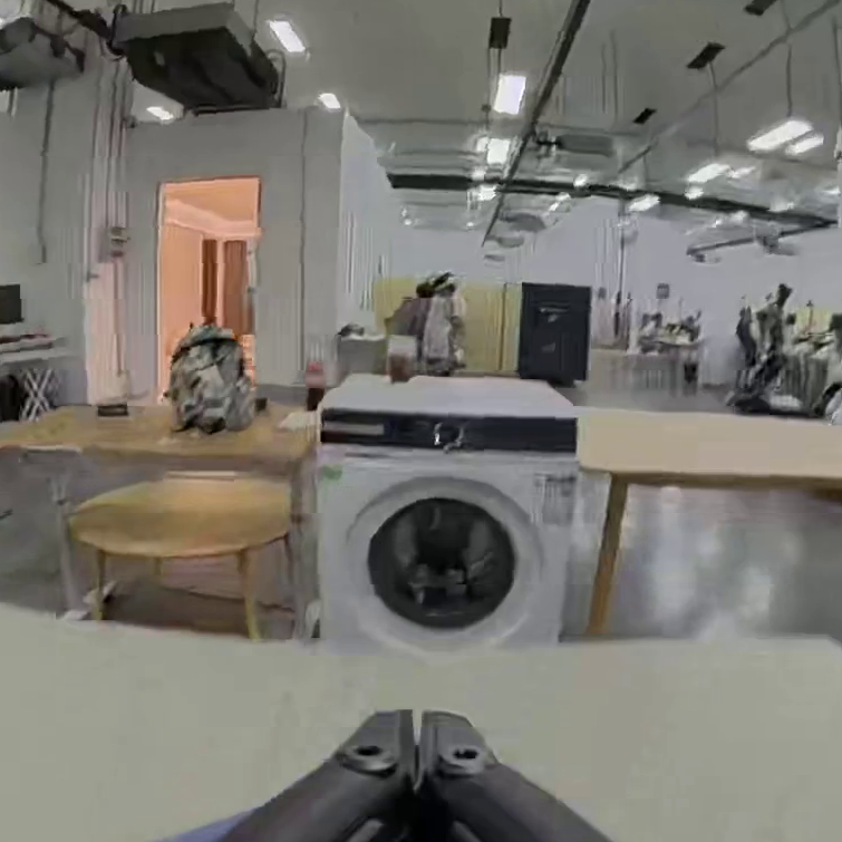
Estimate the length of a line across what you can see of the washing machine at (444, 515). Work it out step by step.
Real size ≈ 58.5 cm
Opposite edges: (316, 513), (572, 518)
Size in pixels = √((572 - 316)² + (518 - 513)²) = 256 px
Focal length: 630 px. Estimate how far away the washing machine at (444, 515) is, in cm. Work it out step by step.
Depth = focal length · real size / size in pixels = 630 · 58.5 / 256 = 144.0 cm
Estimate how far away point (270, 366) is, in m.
6.34
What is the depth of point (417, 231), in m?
7.98
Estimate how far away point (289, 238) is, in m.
6.11
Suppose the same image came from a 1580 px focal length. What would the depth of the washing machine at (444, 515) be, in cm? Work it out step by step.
Depth = focal length · real size / size in pixels = 1580 · 58.5 / 256 = 361.1 cm
